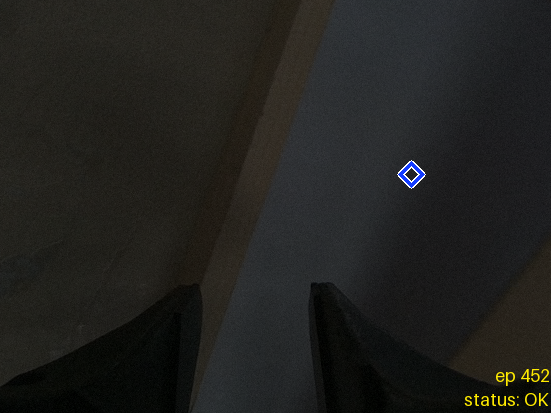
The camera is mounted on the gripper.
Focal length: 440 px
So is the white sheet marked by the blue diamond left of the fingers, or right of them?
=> right
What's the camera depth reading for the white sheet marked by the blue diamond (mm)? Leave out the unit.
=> 247
